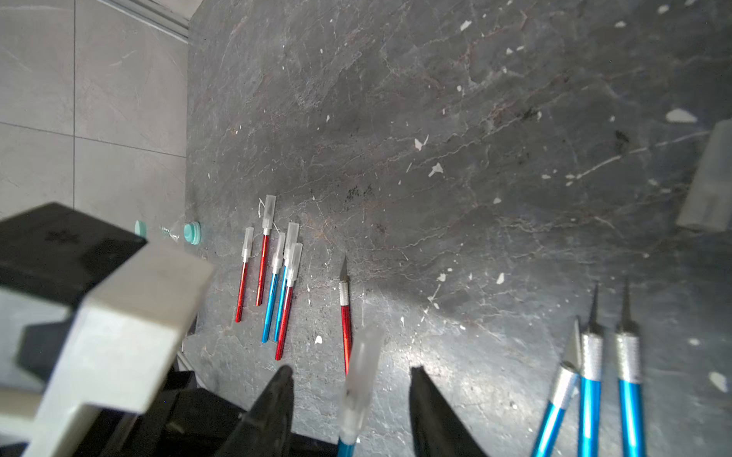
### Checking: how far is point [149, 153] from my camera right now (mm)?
575 millimetres.

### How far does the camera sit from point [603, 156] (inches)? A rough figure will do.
5 inches.

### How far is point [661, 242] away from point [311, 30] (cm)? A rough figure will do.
33 centimetres.

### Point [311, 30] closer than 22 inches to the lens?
Yes.

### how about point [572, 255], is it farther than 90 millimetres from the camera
Yes.

